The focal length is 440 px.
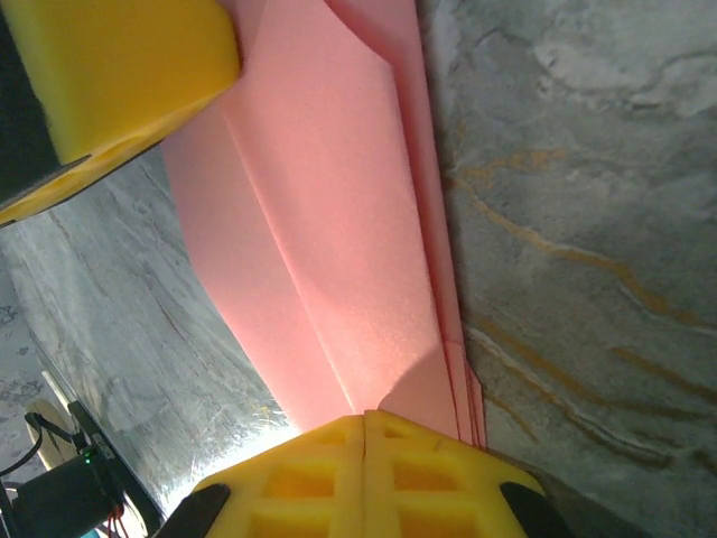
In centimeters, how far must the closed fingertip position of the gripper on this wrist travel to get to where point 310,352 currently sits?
2.3

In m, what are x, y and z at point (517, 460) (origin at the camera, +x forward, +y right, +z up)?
(0.072, 0.026, -0.032)

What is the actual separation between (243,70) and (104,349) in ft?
0.824

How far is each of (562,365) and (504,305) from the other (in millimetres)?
12

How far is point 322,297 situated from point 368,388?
0.83 inches

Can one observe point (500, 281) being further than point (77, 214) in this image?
No

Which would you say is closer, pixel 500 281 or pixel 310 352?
pixel 500 281

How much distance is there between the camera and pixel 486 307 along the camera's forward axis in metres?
0.068

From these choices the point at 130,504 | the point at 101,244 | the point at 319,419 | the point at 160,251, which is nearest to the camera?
the point at 319,419

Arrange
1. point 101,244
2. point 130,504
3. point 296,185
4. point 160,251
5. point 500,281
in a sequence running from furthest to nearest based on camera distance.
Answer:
point 130,504 → point 101,244 → point 160,251 → point 296,185 → point 500,281

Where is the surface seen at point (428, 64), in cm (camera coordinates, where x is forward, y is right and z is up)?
(6.3, 1.0, 2.9)

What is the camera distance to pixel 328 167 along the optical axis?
0.079m

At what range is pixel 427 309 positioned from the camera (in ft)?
0.239

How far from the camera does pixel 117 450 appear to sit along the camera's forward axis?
0.368 m

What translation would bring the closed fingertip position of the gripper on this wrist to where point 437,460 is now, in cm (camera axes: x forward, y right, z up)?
(-2.2, 1.2, 0.4)

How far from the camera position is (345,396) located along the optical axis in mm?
99

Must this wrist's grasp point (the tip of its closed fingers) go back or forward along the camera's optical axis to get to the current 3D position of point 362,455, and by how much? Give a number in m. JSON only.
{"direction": "back", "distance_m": 0.021}

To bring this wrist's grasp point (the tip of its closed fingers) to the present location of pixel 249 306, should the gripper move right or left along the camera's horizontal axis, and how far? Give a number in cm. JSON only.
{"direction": "left", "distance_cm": 3.1}

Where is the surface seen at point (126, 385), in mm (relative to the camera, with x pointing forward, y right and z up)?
(263, -142, -70)

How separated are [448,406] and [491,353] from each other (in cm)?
1.4

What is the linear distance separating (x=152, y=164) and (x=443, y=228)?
0.111m

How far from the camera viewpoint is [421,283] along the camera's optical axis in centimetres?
7.2

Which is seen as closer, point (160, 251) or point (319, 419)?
point (319, 419)

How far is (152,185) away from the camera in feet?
0.476

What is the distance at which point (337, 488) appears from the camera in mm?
63

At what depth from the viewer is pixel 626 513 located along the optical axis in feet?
0.201

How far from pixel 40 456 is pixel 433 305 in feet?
1.631
